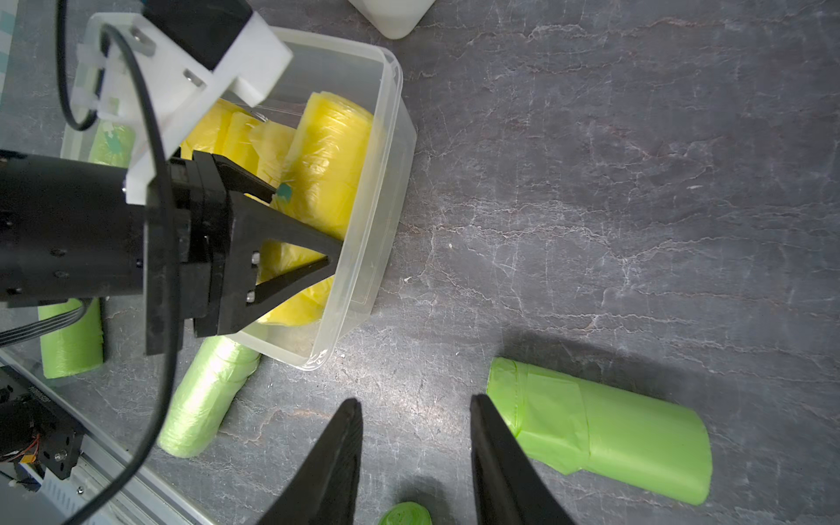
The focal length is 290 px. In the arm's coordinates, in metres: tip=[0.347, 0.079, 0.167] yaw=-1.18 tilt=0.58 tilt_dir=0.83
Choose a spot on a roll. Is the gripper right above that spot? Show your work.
Roll: pixel (331, 158)
Going straight down, the gripper lands at: (466, 330)
Error right in the image ≈ -0.078 m
Error up in the image ≈ 0.113 m
Image right, in the arm's axes = (cos(yaw), sin(yaw)) = (cos(-1.18), sin(-1.18)) = (0.381, -0.925)
Image up, in the arm's axes = (-sin(yaw), cos(yaw)) = (0.925, 0.381)
Move = error right * image right + error up * image up = -0.078 * (0.381, -0.925) + 0.113 * (0.925, 0.381) = (0.075, 0.115) m
Target = tip + move = (0.347, 0.079) + (0.075, 0.115) = (0.422, 0.194) m
Distance to move = sqrt(0.075^2 + 0.115^2) = 0.137 m
Lined up (within 0.02 m)? 0.137 >= 0.02, so no
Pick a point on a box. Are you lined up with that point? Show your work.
Box: pixel (394, 89)
Going straight down, the gripper lands at: (466, 330)
Error right in the image ≈ -0.034 m
Error up in the image ≈ 0.148 m
Image right, in the arm's axes = (cos(yaw), sin(yaw)) = (cos(-1.18), sin(-1.18)) = (0.381, -0.925)
Image up, in the arm's axes = (-sin(yaw), cos(yaw)) = (0.925, 0.381)
Move = error right * image right + error up * image up = -0.034 * (0.381, -0.925) + 0.148 * (0.925, 0.381) = (0.124, 0.088) m
Target = tip + move = (0.347, 0.079) + (0.124, 0.088) = (0.471, 0.167) m
Distance to move = sqrt(0.124^2 + 0.088^2) = 0.152 m
Lined up (within 0.02 m)? 0.152 >= 0.02, so no
